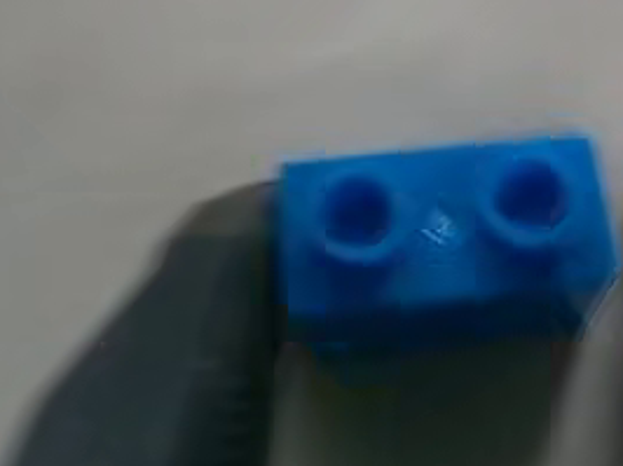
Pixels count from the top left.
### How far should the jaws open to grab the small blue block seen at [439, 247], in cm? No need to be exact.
2 centimetres

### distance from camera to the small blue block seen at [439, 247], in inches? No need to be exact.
4 inches

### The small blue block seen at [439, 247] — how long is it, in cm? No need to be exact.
3 centimetres

